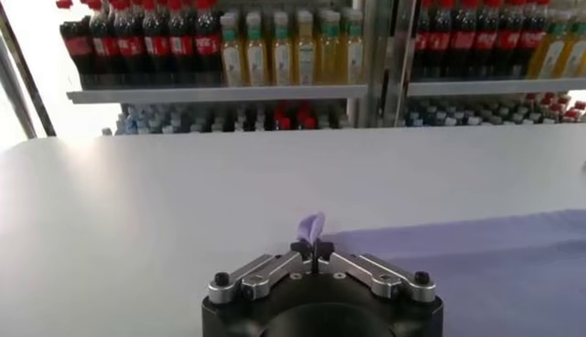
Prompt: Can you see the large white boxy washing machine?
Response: No

Prompt: Depth to point (x=329, y=143), please.
Response: About 0.395 m.

